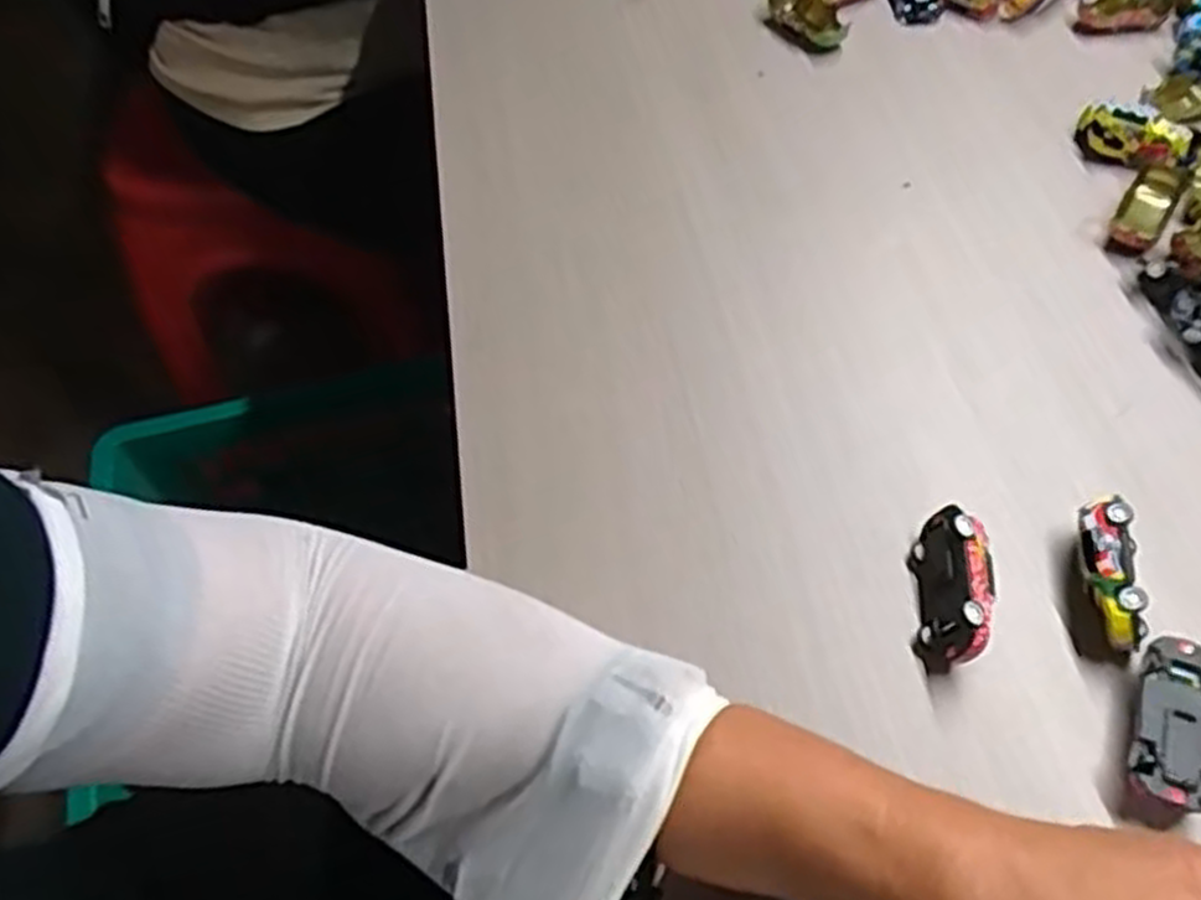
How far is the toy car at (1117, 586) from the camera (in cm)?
39.5
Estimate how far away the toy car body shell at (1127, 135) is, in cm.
57.4
